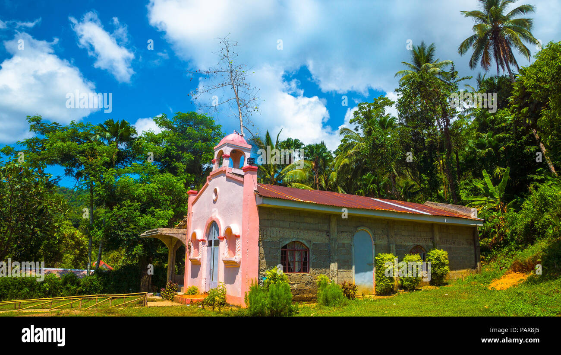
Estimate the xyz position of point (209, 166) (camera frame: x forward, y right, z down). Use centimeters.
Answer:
(3288, -666, -102)

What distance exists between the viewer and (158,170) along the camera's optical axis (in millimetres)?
25688

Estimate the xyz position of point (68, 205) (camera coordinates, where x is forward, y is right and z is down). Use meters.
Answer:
(23.62, -14.37, 1.87)

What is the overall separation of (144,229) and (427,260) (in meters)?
16.3

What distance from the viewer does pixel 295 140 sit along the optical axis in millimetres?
39562

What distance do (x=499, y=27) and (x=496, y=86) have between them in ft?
14.6

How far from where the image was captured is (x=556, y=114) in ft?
41.8

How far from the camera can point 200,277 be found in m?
15.8

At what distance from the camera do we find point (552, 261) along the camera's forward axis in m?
14.0

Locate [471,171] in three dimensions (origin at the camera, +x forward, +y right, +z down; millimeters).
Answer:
(30000, 16460, -484)

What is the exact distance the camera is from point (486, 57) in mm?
27672

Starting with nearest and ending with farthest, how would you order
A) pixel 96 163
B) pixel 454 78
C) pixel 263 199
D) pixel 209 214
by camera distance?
pixel 263 199 < pixel 209 214 < pixel 96 163 < pixel 454 78

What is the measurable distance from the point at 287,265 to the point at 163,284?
13.0 m

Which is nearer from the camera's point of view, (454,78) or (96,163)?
(96,163)

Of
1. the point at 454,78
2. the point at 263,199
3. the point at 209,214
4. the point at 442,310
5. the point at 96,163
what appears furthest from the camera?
the point at 454,78

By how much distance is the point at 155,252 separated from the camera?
888 inches

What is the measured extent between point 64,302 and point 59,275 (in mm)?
9846

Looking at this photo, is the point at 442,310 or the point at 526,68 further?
the point at 526,68

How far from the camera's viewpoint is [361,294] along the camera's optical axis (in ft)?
49.3

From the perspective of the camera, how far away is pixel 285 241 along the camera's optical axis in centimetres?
1327

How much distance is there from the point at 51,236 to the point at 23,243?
1.41 m

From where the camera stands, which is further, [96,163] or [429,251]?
[96,163]

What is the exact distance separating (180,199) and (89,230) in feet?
20.3
